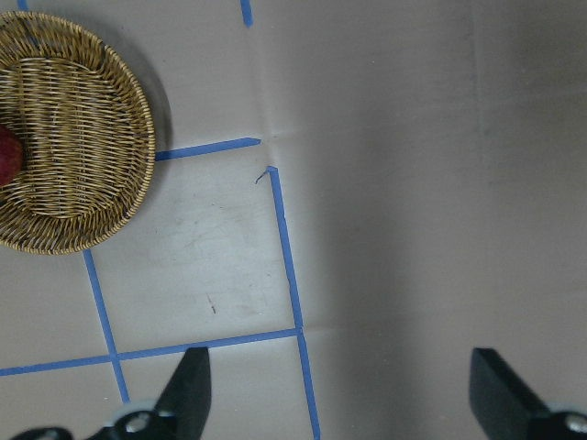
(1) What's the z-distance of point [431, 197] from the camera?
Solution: 0.49 metres
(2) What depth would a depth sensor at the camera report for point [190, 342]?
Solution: 0.54 metres
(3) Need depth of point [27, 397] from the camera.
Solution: 0.56 metres
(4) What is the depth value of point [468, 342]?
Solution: 0.54 metres
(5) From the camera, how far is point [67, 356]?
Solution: 0.54 metres
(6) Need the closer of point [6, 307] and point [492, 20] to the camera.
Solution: point [492, 20]
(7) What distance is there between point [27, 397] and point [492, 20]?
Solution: 0.72 metres
